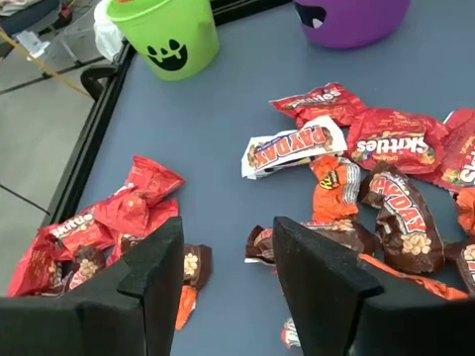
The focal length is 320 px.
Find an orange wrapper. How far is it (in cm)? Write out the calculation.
Location: (337, 172)
Edges: (315, 188), (358, 188)
Size in pixels = 358 - 315 = 43 px
Physical size ≈ 3.4 cm
Depth = focal length × physical size / size in pixels = 320 × 3.4 / 43 = 25.3 cm
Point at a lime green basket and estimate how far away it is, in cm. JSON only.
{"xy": [165, 26], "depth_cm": 40.1}
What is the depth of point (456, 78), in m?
0.297
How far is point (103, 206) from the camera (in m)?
0.358
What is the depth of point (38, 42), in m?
3.126
